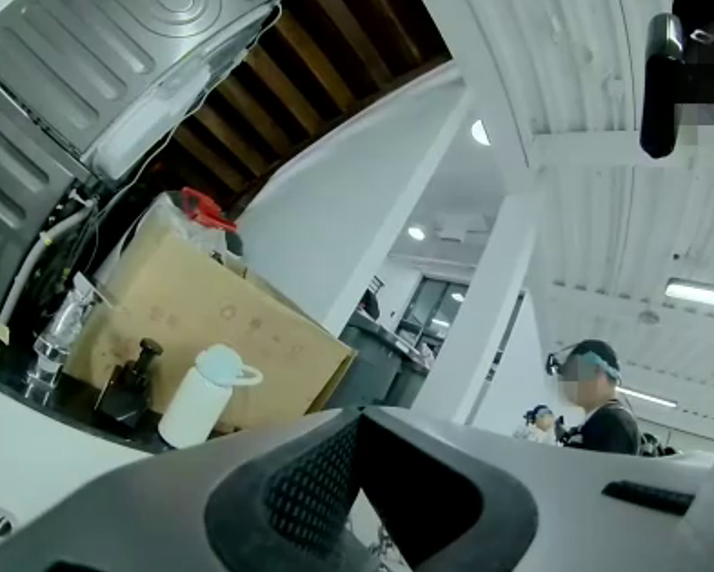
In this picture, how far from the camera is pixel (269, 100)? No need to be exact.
About 1.7 m

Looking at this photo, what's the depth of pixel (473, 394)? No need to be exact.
About 1.5 m

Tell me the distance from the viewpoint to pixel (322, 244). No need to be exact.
About 1.2 m

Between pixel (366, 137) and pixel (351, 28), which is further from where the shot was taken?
Pixel (366, 137)

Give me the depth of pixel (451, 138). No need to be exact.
About 1.3 m

